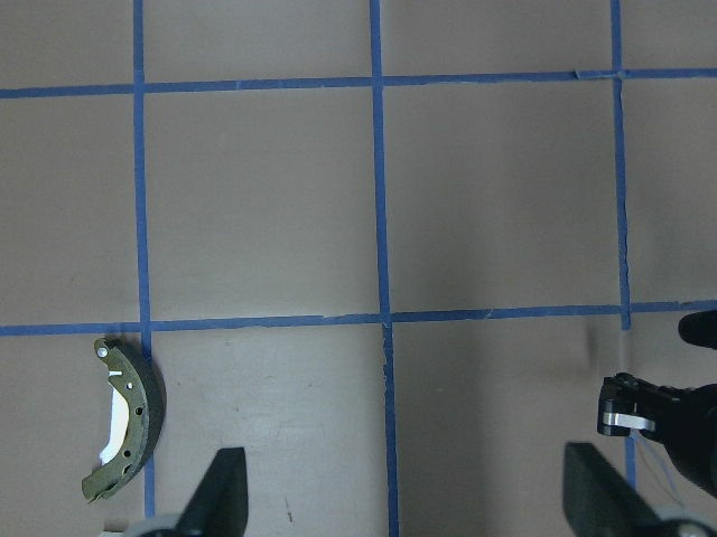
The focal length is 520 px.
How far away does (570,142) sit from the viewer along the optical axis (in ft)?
1.727

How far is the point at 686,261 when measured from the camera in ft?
1.727

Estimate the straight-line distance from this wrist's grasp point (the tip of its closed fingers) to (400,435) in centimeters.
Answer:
37.5

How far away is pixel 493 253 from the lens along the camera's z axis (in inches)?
20.59

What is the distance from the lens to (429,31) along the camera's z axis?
0.526 metres

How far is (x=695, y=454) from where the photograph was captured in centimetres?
33.1

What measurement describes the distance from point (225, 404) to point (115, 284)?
0.162m

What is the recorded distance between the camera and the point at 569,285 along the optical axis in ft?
1.718

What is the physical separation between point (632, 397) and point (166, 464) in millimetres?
428

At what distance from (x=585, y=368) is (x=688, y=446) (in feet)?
0.609

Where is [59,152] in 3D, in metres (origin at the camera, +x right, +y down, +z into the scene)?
(-0.301, -0.118, 0.518)

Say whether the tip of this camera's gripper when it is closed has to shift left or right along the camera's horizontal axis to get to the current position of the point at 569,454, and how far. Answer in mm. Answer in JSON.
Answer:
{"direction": "right", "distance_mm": 44}

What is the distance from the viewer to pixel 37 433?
1.681ft

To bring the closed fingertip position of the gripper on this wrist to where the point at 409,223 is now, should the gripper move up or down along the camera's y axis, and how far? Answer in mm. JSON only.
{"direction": "up", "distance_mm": 105}

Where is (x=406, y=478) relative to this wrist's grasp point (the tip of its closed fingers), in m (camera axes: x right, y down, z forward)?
(0.032, 0.150, 0.357)

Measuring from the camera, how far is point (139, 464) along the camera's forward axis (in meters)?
0.498

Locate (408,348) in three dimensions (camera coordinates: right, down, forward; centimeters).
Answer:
(4.7, 7.8, 52.0)

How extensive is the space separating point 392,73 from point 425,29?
0.182 ft

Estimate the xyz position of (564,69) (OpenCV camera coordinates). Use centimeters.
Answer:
(20.6, -20.4, 52.7)

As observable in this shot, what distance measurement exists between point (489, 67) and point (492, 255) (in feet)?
0.626

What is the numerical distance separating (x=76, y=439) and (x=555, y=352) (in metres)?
0.484

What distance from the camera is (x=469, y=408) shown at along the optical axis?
1.705ft
